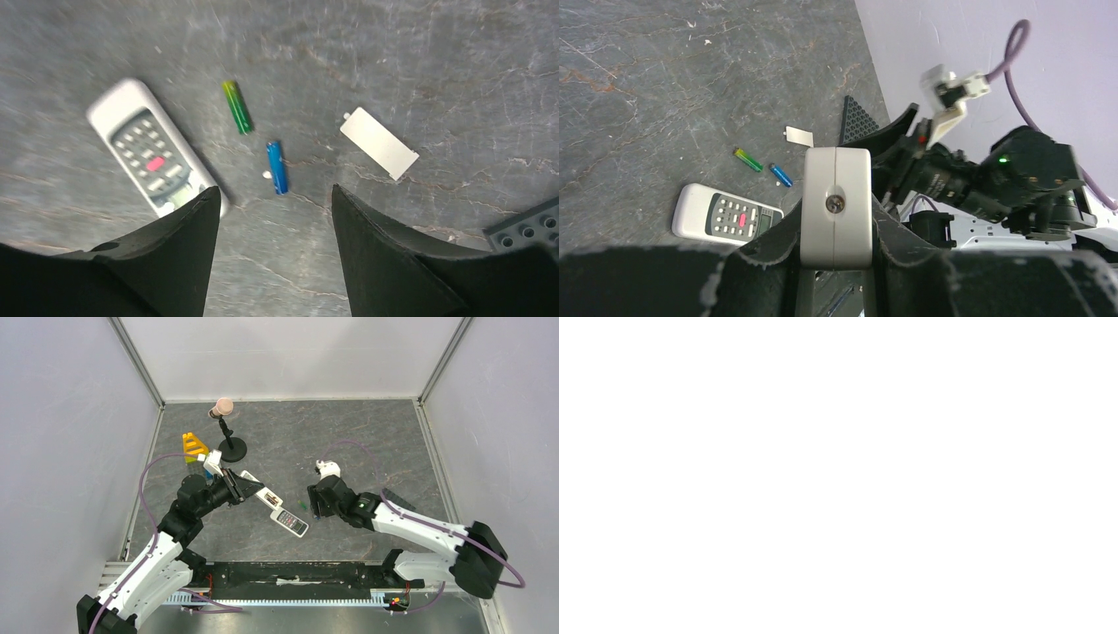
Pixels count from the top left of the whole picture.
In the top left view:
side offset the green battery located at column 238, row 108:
Left: 0.03 meters
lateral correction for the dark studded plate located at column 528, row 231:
Right: 0.19 meters
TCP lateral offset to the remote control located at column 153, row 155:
Left: 0.10 meters
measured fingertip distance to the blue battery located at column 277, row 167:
0.08 meters
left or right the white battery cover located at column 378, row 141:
Right
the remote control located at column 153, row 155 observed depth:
0.23 meters
